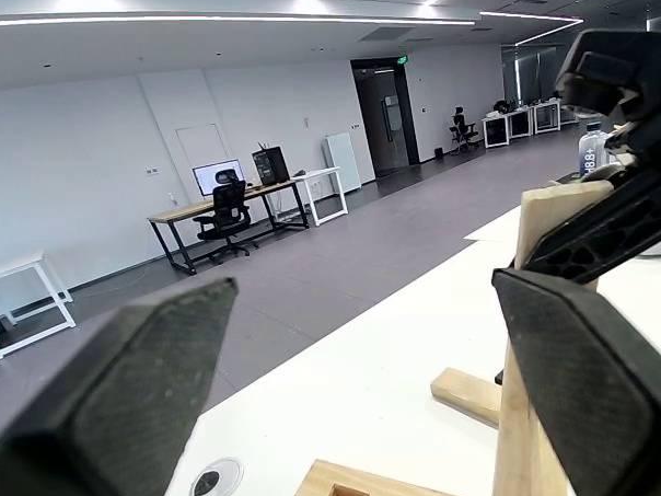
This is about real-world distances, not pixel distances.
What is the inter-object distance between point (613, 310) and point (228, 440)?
0.383 m

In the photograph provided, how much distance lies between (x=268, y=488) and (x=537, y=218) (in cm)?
30.8

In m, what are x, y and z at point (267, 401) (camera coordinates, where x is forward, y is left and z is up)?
(0.389, 0.076, -0.185)

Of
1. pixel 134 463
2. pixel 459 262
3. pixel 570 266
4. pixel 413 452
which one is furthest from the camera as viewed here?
pixel 459 262

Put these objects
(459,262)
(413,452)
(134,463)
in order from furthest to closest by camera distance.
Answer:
(459,262) > (413,452) > (134,463)

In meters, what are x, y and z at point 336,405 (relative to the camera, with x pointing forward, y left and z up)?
(0.359, -0.007, -0.177)

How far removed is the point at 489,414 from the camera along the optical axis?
0.288m

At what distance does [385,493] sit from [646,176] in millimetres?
244

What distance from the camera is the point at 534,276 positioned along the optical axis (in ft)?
0.277

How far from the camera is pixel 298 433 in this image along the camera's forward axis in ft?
1.105

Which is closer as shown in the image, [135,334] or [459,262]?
[135,334]

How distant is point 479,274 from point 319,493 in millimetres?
445

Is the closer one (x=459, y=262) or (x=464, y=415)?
(x=464, y=415)

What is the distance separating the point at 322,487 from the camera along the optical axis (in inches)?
9.69

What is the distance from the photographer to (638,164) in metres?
0.139

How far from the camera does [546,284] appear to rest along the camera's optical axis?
0.252 feet

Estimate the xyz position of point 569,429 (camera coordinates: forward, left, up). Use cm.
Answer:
(6.6, -5.1, -3.9)

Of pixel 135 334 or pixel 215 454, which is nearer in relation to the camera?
pixel 135 334

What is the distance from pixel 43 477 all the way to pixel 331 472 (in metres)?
0.266

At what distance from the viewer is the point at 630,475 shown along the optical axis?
0.168 ft

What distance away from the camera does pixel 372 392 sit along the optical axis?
36.4 centimetres

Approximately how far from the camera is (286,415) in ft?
1.189
